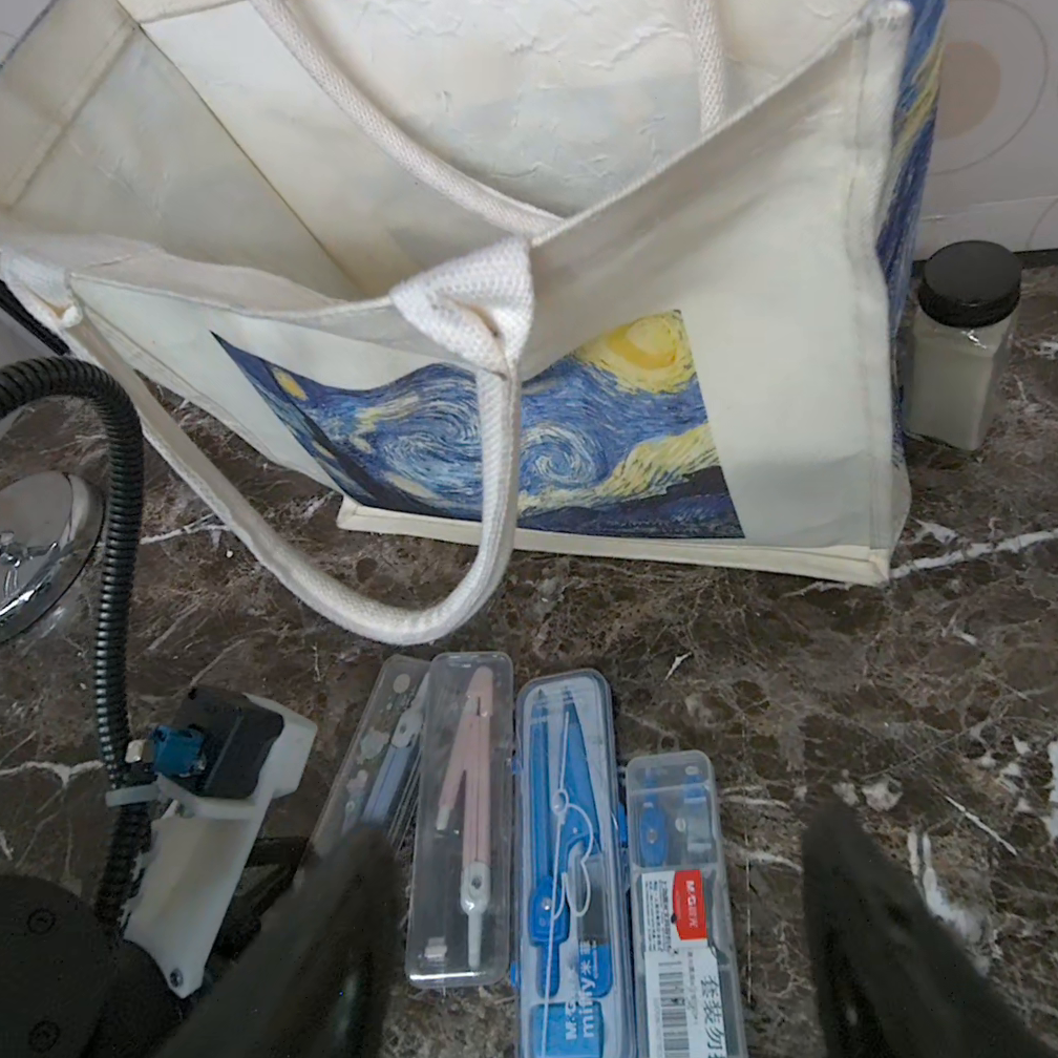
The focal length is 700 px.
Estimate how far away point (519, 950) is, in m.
0.310
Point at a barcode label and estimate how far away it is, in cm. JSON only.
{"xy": [679, 961], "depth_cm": 28.7}
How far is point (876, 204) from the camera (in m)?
0.172
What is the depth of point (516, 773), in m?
0.358
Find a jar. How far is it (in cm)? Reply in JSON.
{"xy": [967, 283], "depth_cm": 32.6}
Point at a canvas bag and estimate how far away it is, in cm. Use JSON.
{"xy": [358, 166], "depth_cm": 38.5}
